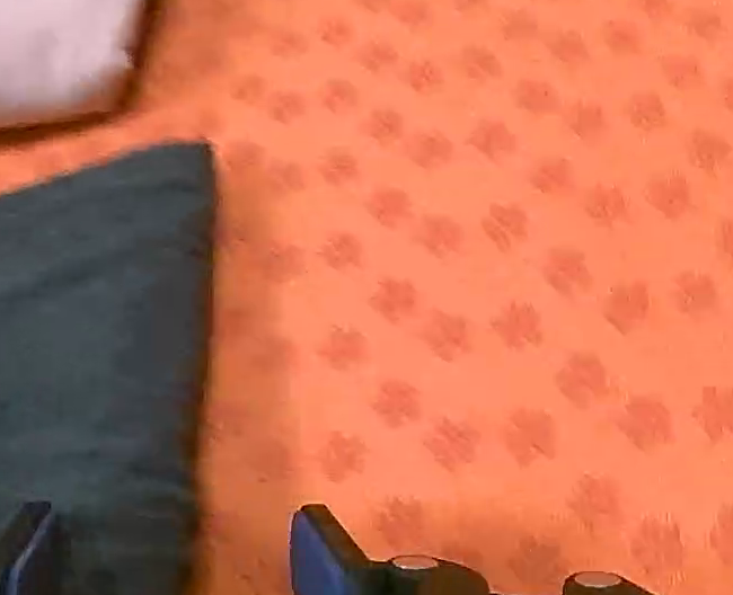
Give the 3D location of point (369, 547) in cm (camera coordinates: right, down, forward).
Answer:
(0.2, 5.7, 18.7)

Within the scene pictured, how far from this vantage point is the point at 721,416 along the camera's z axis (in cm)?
17.9

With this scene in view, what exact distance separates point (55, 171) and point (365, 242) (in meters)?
0.12

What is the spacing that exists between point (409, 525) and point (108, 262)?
0.11 metres

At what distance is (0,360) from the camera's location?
0.22 m

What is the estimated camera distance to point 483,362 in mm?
202

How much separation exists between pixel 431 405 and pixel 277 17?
6.08 inches

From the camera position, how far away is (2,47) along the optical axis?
259 mm

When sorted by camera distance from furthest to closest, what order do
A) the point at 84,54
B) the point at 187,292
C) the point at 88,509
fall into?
the point at 84,54 → the point at 187,292 → the point at 88,509

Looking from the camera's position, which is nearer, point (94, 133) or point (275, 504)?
point (275, 504)

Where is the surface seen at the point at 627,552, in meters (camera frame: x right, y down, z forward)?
(0.059, 0.054, 0.171)

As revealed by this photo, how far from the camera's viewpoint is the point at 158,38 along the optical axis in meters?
0.29

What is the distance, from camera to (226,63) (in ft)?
0.91

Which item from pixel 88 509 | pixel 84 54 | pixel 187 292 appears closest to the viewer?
pixel 88 509

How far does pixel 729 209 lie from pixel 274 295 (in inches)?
4.91

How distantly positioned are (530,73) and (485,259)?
63 millimetres

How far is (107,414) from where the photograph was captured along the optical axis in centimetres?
20.5

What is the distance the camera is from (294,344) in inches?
8.61

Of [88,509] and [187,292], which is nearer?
[88,509]

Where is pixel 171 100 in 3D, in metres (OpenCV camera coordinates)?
(-0.065, -0.068, 0.276)

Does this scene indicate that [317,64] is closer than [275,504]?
No

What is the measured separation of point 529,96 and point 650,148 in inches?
1.55

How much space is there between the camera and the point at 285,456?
8.02 inches
